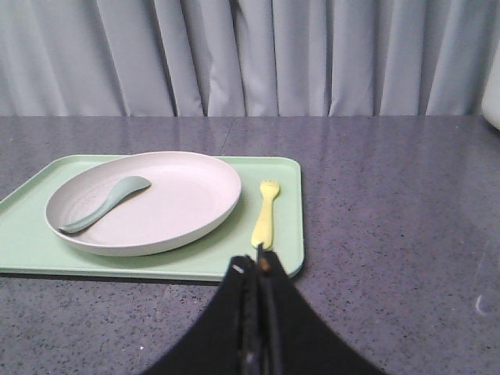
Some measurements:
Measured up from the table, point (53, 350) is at 0.0 cm.
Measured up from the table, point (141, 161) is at 2.3 cm.
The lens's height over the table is 24.9 cm.
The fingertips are 16.8 cm off the table.
